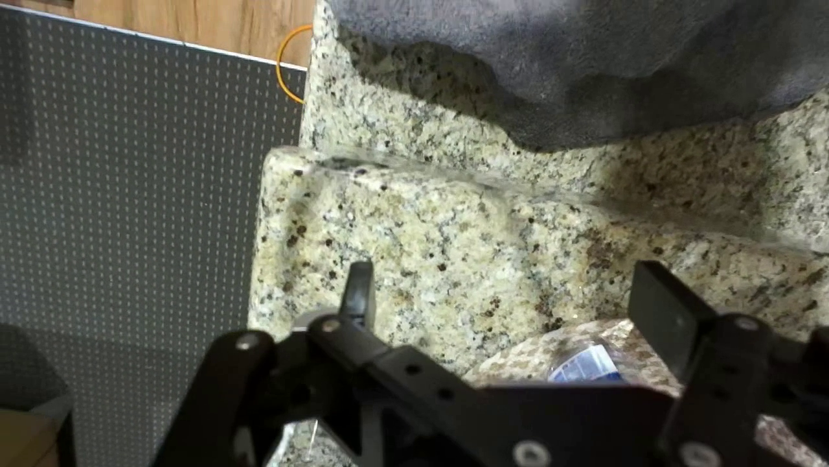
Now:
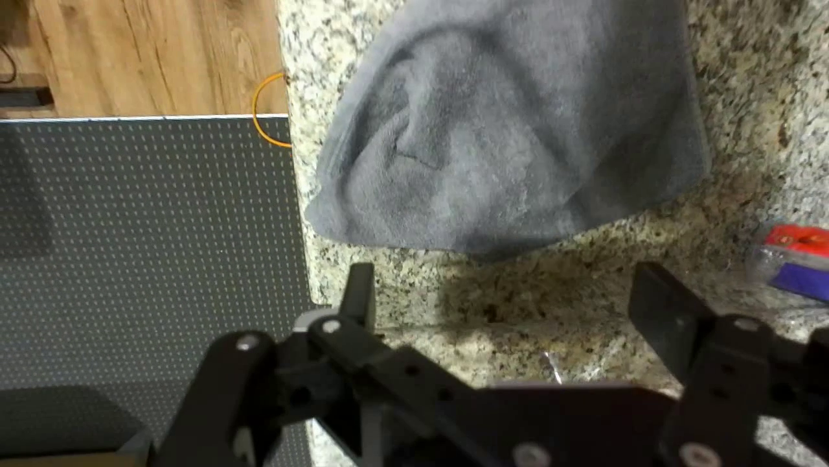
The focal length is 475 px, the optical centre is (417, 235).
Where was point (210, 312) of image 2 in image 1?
[175, 272]
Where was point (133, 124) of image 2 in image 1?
[149, 43]
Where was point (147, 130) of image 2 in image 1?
[163, 52]
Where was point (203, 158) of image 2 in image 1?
[213, 97]
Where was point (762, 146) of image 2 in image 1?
out of view
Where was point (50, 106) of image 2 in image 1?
[69, 5]
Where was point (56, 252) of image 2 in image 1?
[29, 165]
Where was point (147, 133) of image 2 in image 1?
[161, 56]
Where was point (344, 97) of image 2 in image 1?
out of view
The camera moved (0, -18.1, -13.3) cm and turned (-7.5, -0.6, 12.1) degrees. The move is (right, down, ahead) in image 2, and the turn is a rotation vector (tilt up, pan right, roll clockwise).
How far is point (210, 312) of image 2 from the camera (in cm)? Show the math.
Match in image 1: (175, 272)
Lens distortion: small
Without the rotation = (175, 272) rotated by (7.5, 0.6, -12.1) degrees = (190, 259)
Disparity in y = 259 − 312 = -53 px
Pixels from centre = 259 − 235 = 24 px
Depth = (focal length × move down − pixels from centre × move ahead) / disparity = (475 × (-18.1) − 24 × (-13.3)) / (-53) = (-8597.5 − (-319.2)) / (-53) = -8278.3 / (-53) = 156.2 cm
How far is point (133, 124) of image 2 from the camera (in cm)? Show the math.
Match in image 1: (149, 43)
Lens distortion: small
Without the rotation = (149, 43) rotated by (7.5, 0.6, -12.1) degrees = (98, 33)
Disparity in y = 33 − 124 = -91 px
Pixels from centre = 33 − 235 = -202 px
Depth = (focal length × move down − pixels from centre × move ahead) / disparity = (475 × (-18.1) − (-202) × (-13.3)) / (-91) = (-8597.5 − 2686.6) / (-91) = -11284.1 / (-91) = 124.0 cm
